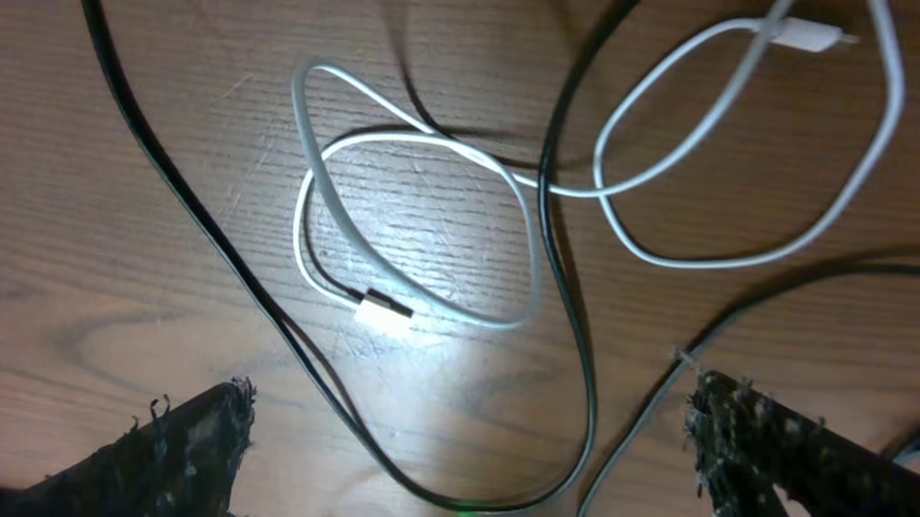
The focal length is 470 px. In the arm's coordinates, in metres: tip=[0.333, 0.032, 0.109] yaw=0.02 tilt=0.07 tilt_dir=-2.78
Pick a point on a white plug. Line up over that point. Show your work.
White plug: at (802, 35)
Spot straight below the gripper: (475, 215)
Gap right in the picture ≈ 0.111 m
Gap up in the picture ≈ 0.072 m
Picture right, in the arm's axes = (cos(yaw), sin(yaw)) = (cos(0.02), sin(0.02)) = (1.000, 0.020)
Picture up, in the arm's axes = (-sin(yaw), cos(yaw)) = (-0.020, 1.000)
Move = gap right * picture right + gap up * picture up = 0.111 * (1.000, 0.020) + 0.072 * (-0.020, 1.000) = (0.110, 0.074) m
Goal = tip + move = (0.333, 0.032) + (0.110, 0.074) = (0.443, 0.106) m
Length of the move = sqrt(0.110^2 + 0.074^2) = 0.133 m
Lined up before moving (within 0.02 m)? 0.133 >= 0.02, so no
